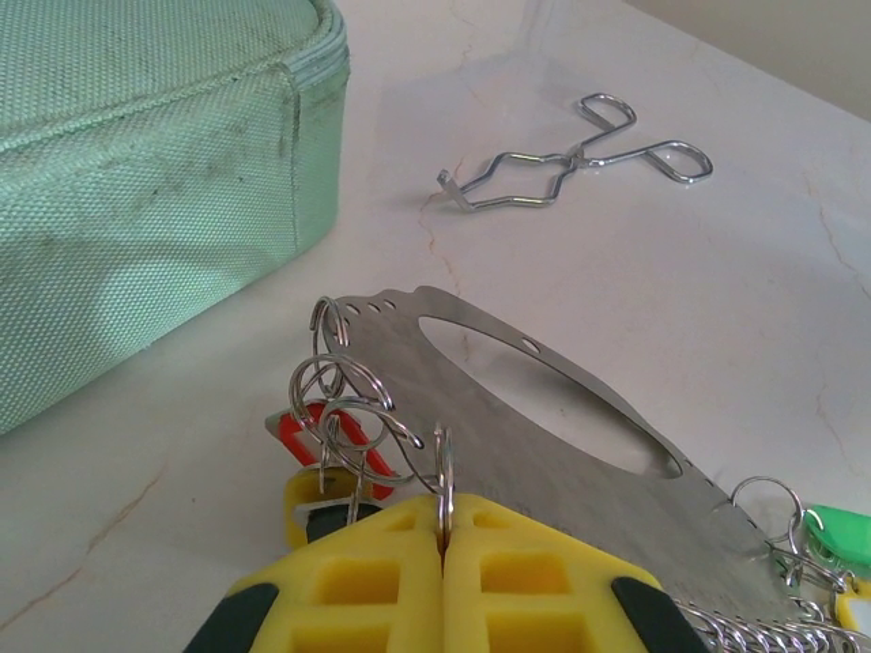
(1) If the picture were gradually cropped from its left side, which of the mint-green fabric pouch or the green tag at column 841, row 531 would survive longer?
Solution: the green tag
(2) Someone behind the camera has a finger on the green tag at column 841, row 531. Should I tell them to slide it left or right to reach the mint-green fabric pouch?
Solution: left
(3) After rotating the image 180 degrees, would the green tag at column 841, row 531 be shown lower than the mint-green fabric pouch?
Solution: no
